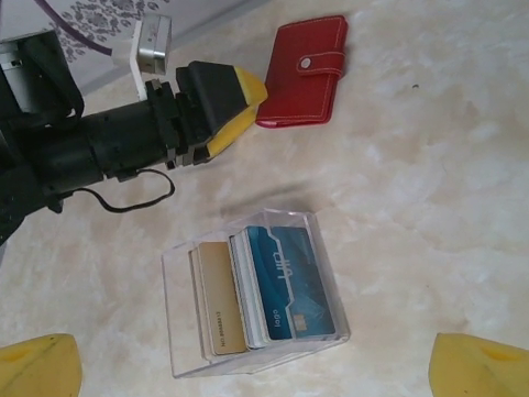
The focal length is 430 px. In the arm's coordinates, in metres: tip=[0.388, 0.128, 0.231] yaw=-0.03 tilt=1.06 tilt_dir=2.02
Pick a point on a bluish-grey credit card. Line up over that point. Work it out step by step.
Bluish-grey credit card: at (293, 296)
Spot straight below the gripper: (495, 377)
Error right in the image ≈ -0.111 m
Error up in the image ≈ 0.056 m
Image right, in the arm's axes = (cos(yaw), sin(yaw)) = (cos(-0.03), sin(-0.03)) = (1.000, -0.030)
Image up, in the arm's axes = (-sin(yaw), cos(yaw)) = (0.030, 1.000)
Move = error right × image right + error up × image up = -0.111 × (1.000, -0.030) + 0.056 × (0.030, 1.000) = (-0.109, 0.059) m
Target = tip + move = (0.388, 0.128) + (-0.109, 0.059) = (0.279, 0.187) m
Length of the move = √((-0.109)² + 0.059²) = 0.124 m
Lined up to begin with (within 0.02 m)? 0.124 ≥ 0.02, so no
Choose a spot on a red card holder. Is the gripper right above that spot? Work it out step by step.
Red card holder: at (308, 59)
Spot straight below the gripper: (495, 377)
Error right in the image ≈ -0.090 m
Error up in the image ≈ 0.266 m
Image right, in the arm's axes = (cos(yaw), sin(yaw)) = (cos(-0.03), sin(-0.03)) = (1.000, -0.030)
Image up, in the arm's axes = (-sin(yaw), cos(yaw)) = (0.030, 1.000)
Move = error right × image right + error up × image up = -0.090 × (1.000, -0.030) + 0.266 × (0.030, 1.000) = (-0.082, 0.269) m
Target = tip + move = (0.388, 0.128) + (-0.082, 0.269) = (0.306, 0.397) m
Length of the move = √((-0.082)² + 0.269²) = 0.281 m
Lined up (within 0.02 m)? 0.281 ≥ 0.02, so no
